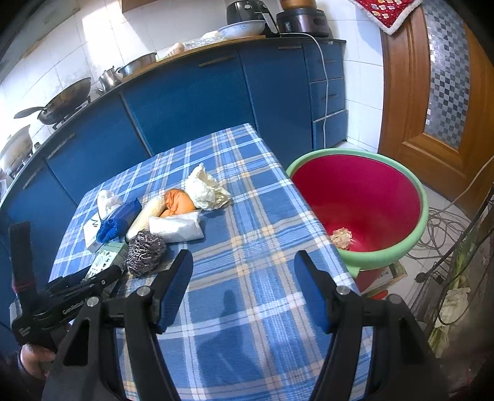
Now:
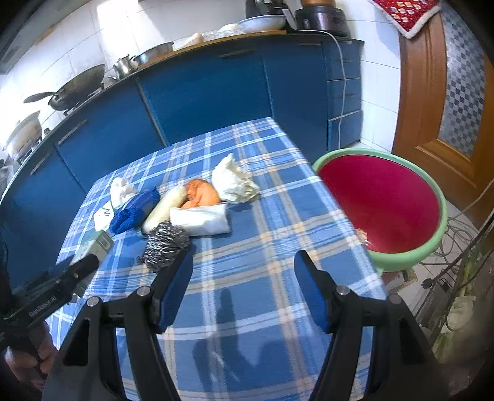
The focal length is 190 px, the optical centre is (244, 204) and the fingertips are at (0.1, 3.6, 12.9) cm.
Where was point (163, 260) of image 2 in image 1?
[143, 265]
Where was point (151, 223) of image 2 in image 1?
[132, 231]
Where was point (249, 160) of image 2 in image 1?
[224, 168]
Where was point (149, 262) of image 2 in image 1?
[131, 268]
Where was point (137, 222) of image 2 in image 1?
[121, 232]
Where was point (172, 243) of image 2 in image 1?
[150, 249]
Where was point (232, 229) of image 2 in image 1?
[205, 234]
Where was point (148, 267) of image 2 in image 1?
[131, 272]
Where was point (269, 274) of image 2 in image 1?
[238, 276]
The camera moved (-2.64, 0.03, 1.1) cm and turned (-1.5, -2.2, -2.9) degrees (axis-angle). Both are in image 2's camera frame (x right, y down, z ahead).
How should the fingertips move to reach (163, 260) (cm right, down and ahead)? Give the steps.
Same point in image 1: (143, 265)
Lens distortion: too large to triangulate
Depth ≈ 18.2 cm
Right of the camera ≈ -8.6 cm
Down from the camera ≈ 5.9 cm
Offset = (right, down, depth) - fingertips = (-8.6, 5.9, 18.2) - (0.1, 3.6, 12.9) = (-8.7, 2.3, 5.3) cm
If I closed now, would that point be between the fingertips? no
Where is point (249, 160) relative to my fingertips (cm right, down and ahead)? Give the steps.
Same point in image 1: (224, 168)
Lens distortion: small
Without the rotation = (224, 168) rotated by (1.5, 2.2, 2.9) degrees = (233, 162)
Parallax in x = 233 - 249 = -16 px
Pixels from centre = 233 - 244 = -11 px
Depth = (focal length * move right - pixels from centre * move ahead) / parallax = (190 * (-2.64) - (-11) * 1.1) / (-16) = (-501.6 - (-12.1)) / (-16) = -489.5 / (-16) = 30.6 cm
Right of the camera = (x - centre x) * depth / focal length = (249 - 244) * 30.6 / 190 = 0.8 cm
Down from the camera = (y - centre y) * depth / focal length = (160 - 204) * 30.6 / 190 = -7.1 cm
Offset = (right, down, depth) - fingertips = (0.8, -7.1, 30.6) - (0.1, 3.6, 12.9) = (0.7, -10.7, 17.7) cm
If I closed now, would that point be between the fingertips? no
